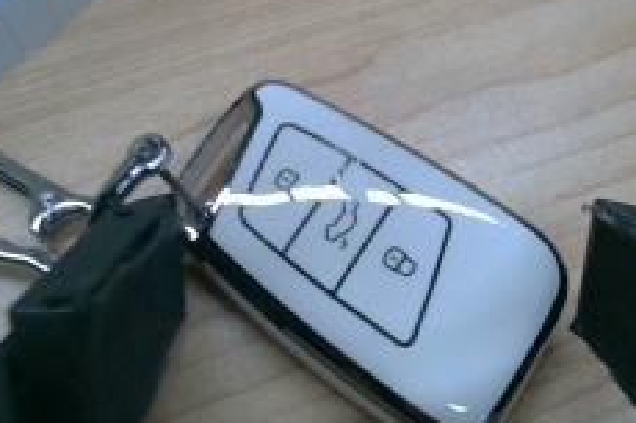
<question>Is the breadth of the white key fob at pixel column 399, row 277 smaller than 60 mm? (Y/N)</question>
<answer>Y</answer>
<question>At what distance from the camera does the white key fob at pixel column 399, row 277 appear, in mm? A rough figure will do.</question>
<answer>96 mm</answer>
